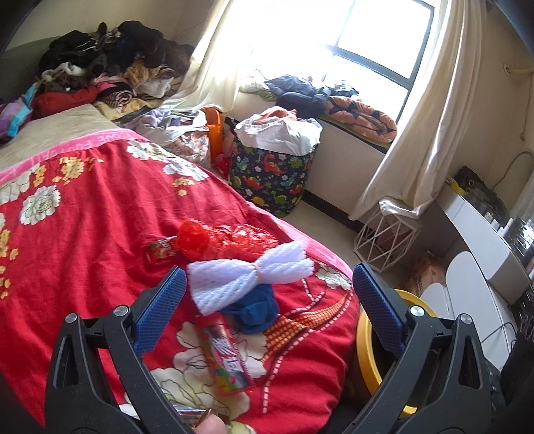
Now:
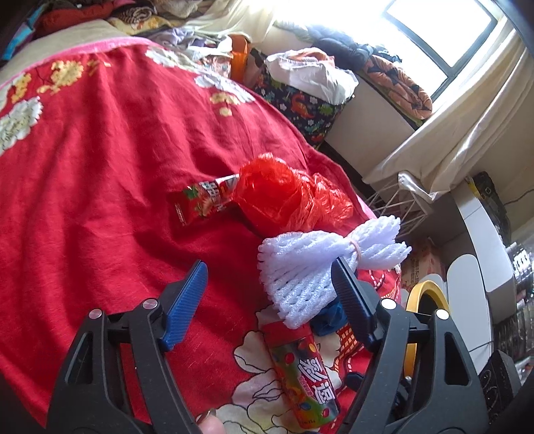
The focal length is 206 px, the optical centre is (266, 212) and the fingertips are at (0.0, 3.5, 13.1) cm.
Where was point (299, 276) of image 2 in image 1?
[210, 286]
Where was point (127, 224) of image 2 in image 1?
[122, 264]
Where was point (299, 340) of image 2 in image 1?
[212, 325]
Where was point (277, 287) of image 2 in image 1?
[196, 293]
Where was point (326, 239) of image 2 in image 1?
[227, 263]
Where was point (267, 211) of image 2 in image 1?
[191, 251]
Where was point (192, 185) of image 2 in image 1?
[154, 242]
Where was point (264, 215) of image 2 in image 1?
[189, 254]
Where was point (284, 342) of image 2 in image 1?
[203, 327]
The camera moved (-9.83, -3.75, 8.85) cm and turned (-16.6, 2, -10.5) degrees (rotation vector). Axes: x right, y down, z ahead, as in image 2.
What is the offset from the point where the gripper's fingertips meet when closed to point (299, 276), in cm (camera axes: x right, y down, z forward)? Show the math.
Match in image 1: (210, 286)
Lens distortion: too large to triangulate
Depth by eye ≈ 12.6 cm
Right of the camera = (x - centre x) * depth / focal length = (299 - 266) * 12.6 / 206 = 2.0 cm
Down from the camera = (y - centre y) * depth / focal length = (276 - 212) * 12.6 / 206 = 3.9 cm
From the fingertips = (right, down, depth) - fingertips = (2.0, 3.9, 12.6) - (0.0, 3.5, 13.1) = (2.0, 0.4, -0.5) cm
Between the fingers? maybe
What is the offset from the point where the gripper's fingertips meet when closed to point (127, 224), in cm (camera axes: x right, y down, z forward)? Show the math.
Match in image 1: (122, 264)
Lens distortion: too large to triangulate
Depth by eye ≈ 11.7 cm
Right of the camera ≈ -9.4 cm
Down from the camera ≈ 0.8 cm
From the fingertips = (right, down, depth) - fingertips = (-9.4, 0.8, 11.7) - (0.0, 3.5, 13.1) = (-9.4, -2.7, -1.4) cm
Between the fingers? no
